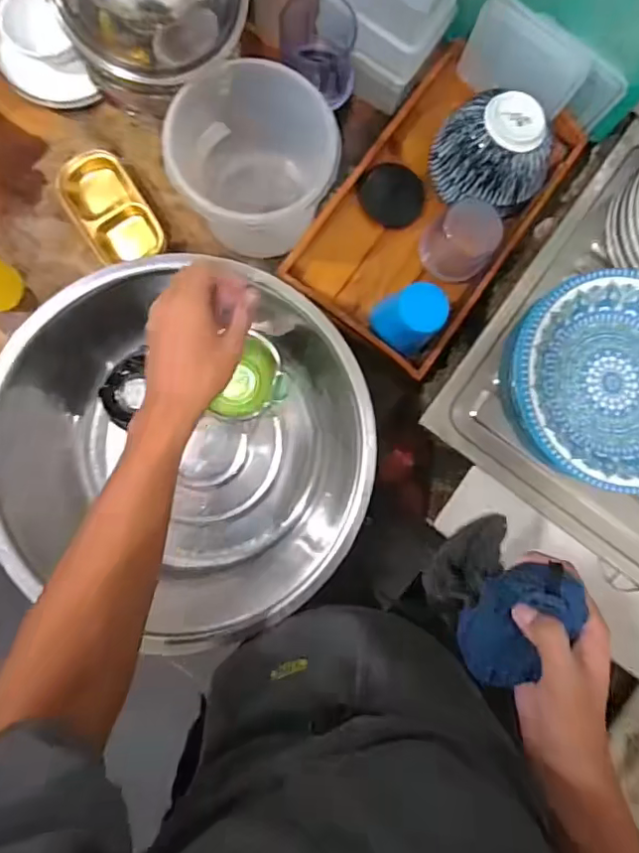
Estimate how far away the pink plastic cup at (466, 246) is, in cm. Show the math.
Edges: (421, 241), (502, 241)
Physical size ≈ 9.9 cm
Size in the image = 502 - 421 = 81 px
Focal length ≈ 550 px
Depth = focal length · physical size / size in the image = 550 · 9.9 / 81 = 67.2 cm
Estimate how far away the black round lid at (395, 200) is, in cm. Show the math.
Edges: (356, 195), (425, 195)
Physical size ≈ 9.0 cm
Size in the image = 425 - 356 = 69 px
Depth = focal length · physical size / size in the image = 550 · 9.0 / 69 = 71.7 cm
